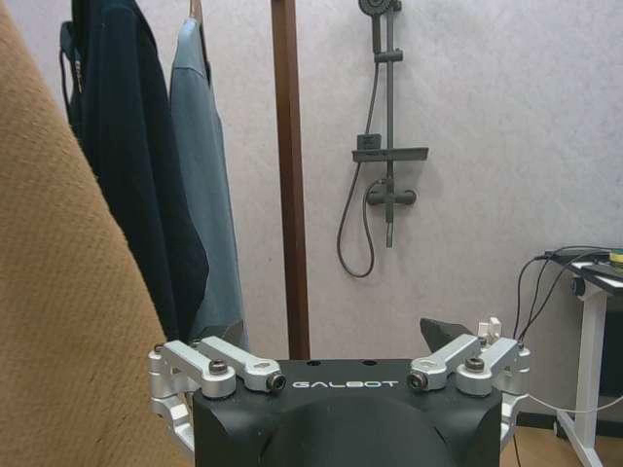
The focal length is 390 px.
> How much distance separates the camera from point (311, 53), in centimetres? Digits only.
154
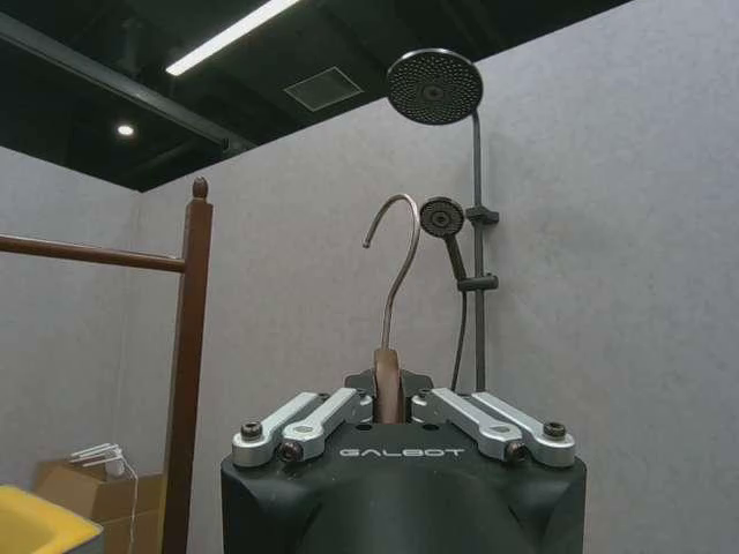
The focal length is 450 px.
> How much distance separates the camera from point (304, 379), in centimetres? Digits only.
160
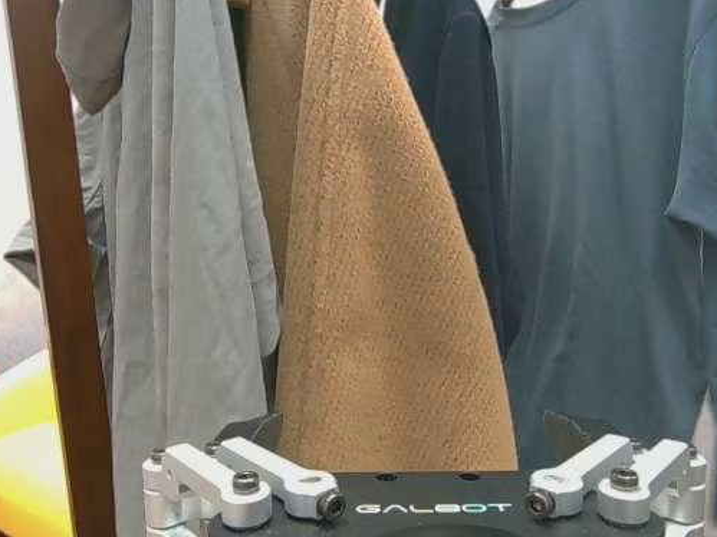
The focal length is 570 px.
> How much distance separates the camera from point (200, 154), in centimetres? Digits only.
30
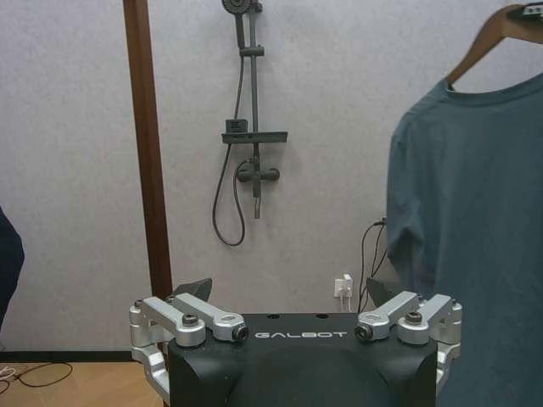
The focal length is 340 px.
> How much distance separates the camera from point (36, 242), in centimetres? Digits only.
165
